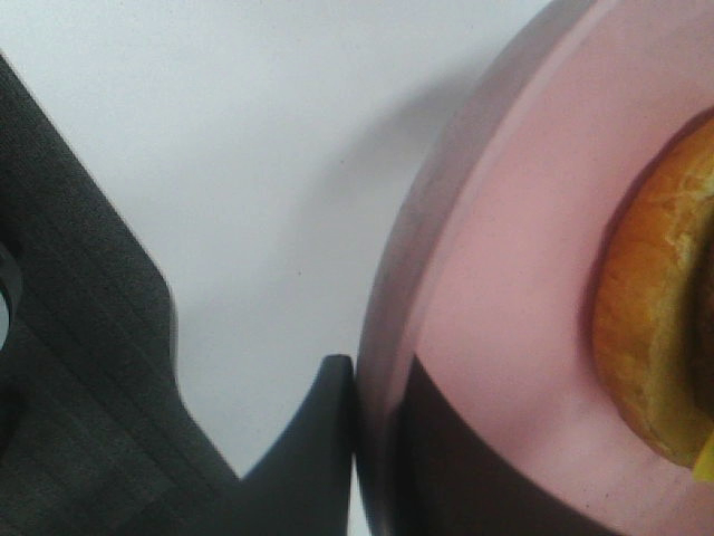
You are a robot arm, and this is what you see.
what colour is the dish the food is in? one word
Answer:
Pink
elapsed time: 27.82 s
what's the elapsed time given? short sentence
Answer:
The elapsed time is 27.82 s.
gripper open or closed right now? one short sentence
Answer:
It looks closed on the rim of the dish.
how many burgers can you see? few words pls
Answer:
Just one, partly in view
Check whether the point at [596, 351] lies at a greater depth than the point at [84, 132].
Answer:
No.
